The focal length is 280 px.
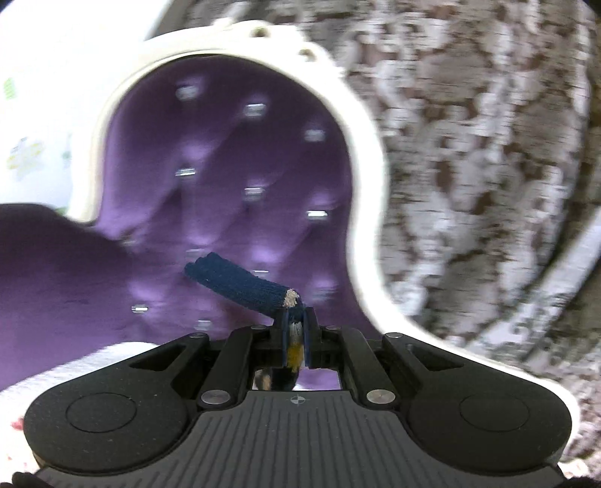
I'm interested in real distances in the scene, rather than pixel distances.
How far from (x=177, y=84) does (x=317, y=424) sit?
1.285ft

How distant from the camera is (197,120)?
32.1 centimetres

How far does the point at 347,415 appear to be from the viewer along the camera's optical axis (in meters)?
0.05

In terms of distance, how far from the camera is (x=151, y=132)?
0.989ft

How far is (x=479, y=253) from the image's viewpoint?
39.9 cm

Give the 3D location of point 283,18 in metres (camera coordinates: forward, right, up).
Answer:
(0.347, -0.025, 0.385)

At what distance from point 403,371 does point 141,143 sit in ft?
1.20

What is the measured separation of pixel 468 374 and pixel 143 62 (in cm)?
43.2

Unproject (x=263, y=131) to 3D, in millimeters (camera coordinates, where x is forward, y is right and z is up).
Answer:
(352, -46, 160)

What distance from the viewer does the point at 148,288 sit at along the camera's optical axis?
0.36 meters

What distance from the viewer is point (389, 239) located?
424mm

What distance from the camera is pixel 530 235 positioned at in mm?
322

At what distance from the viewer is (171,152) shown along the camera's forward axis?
0.32 m

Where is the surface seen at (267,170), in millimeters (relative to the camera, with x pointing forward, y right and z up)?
(363, -41, 107)

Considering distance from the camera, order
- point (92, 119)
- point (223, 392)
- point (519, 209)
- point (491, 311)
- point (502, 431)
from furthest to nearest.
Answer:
point (491, 311), point (519, 209), point (92, 119), point (223, 392), point (502, 431)

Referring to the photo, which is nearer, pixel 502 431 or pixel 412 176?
pixel 502 431

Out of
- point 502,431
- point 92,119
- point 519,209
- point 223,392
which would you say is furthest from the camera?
point 519,209

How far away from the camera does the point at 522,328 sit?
346 millimetres

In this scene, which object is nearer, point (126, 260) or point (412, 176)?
point (126, 260)

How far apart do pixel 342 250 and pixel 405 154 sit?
18.3cm

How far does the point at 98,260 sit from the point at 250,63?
34.5cm

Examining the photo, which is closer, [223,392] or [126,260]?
[223,392]

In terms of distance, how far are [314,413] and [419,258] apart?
1.305ft
